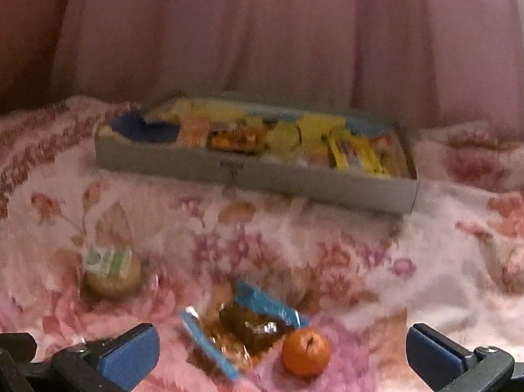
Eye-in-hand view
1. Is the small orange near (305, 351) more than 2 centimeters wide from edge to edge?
Yes.
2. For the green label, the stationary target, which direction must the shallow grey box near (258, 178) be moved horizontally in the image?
Left.
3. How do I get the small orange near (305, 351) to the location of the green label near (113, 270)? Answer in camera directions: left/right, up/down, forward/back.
15.8 centimeters left, 5.5 centimeters up, 3.0 centimeters forward.
